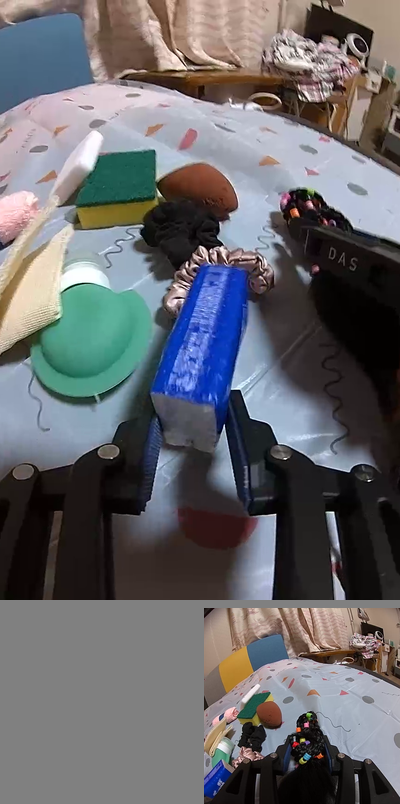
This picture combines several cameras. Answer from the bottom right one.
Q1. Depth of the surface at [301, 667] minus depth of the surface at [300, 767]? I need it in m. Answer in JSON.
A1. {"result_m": 0.325}

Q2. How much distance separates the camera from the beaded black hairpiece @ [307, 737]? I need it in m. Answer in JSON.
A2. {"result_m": 0.101}

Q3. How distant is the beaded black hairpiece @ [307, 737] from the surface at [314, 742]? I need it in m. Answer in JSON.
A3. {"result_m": 0.011}

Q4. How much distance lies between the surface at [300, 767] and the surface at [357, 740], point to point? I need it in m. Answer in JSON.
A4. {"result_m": 0.088}

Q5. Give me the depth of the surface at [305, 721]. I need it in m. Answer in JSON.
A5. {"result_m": 0.128}

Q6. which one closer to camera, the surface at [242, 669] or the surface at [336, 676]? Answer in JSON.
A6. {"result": "surface at [336, 676]"}

